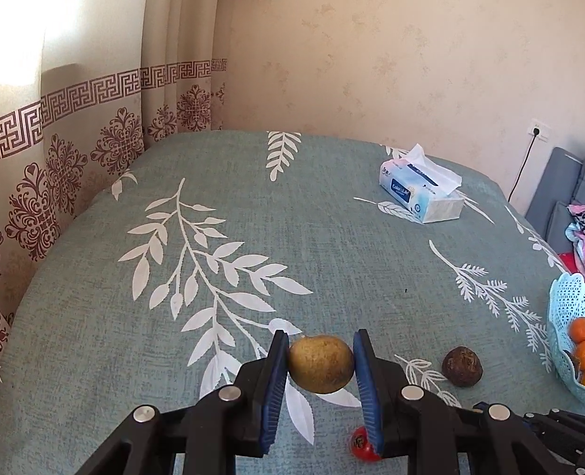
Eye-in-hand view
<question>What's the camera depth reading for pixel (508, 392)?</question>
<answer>The depth is 19.0 centimetres.</answer>
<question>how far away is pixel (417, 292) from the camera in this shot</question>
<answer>Somewhere near 29.4 centimetres.</answer>
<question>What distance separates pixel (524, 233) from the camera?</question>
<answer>42.7 centimetres, roughly.</answer>
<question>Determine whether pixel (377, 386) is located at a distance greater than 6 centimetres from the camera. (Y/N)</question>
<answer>Y.</answer>
